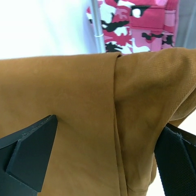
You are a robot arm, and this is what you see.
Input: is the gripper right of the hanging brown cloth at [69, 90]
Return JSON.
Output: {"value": true}
